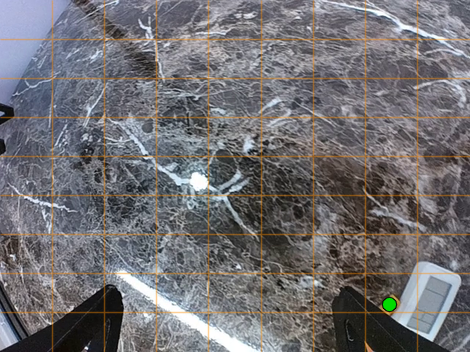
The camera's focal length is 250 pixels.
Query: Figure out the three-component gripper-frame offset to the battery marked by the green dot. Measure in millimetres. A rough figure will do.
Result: right by 112 millimeters, then down by 52 millimeters, then forward by 22 millimeters
